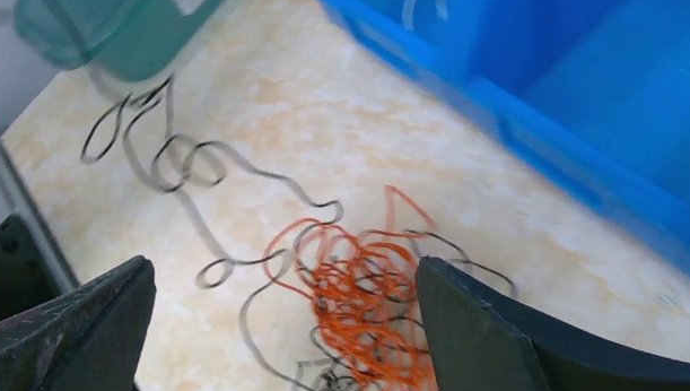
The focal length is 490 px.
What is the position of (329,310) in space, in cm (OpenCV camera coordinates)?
(-1.0, 7.0, 29.7)

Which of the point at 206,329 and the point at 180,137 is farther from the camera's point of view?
the point at 180,137

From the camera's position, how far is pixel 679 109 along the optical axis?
11.77 inches

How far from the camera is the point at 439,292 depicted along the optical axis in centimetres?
13.0

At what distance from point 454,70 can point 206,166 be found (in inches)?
9.20

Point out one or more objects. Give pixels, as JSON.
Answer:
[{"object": "drawn-out black strand", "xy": [182, 168]}]

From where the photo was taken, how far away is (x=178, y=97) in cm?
48.3

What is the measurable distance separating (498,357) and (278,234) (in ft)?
0.924

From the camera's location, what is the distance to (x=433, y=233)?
0.322 metres

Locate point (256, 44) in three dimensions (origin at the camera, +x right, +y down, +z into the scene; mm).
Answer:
(-87, -148, 473)

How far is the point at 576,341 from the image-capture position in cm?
8.6

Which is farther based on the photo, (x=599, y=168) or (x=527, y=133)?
(x=527, y=133)

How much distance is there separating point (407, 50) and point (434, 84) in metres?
0.029

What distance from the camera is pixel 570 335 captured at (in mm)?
90

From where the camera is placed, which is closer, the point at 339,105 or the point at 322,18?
the point at 339,105

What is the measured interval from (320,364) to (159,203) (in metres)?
0.216

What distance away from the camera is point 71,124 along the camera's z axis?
1.760ft

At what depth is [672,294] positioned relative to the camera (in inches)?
10.29
